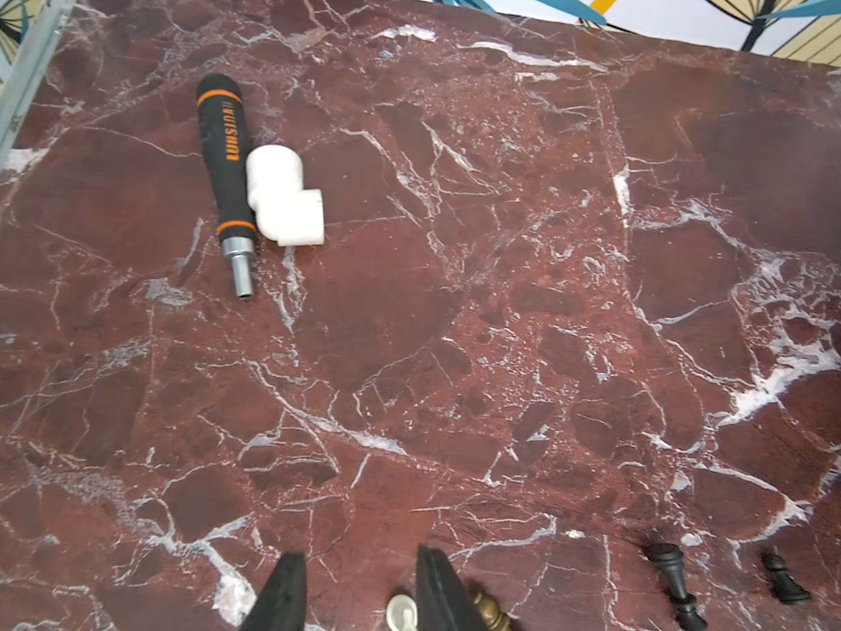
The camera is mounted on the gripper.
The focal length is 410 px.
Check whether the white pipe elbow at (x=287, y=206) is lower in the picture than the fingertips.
No.

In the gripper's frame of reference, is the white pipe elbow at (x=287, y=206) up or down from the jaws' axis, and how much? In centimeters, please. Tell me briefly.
Move 3.9 cm up.

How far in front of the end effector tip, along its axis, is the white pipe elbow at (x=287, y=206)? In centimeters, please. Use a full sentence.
The white pipe elbow at (x=287, y=206) lies ahead of the gripper tips, along the gripper axis, by 20.7 cm.

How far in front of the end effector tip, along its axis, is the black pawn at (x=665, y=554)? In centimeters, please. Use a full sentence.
The black pawn at (x=665, y=554) lies ahead of the gripper tips, along the gripper axis, by 9.2 cm.

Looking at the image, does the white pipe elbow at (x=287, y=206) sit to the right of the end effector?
no

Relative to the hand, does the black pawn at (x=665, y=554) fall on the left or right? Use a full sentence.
To center on the black pawn at (x=665, y=554), the arm must translate right.

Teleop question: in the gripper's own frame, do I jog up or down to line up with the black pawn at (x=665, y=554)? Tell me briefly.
It's down.

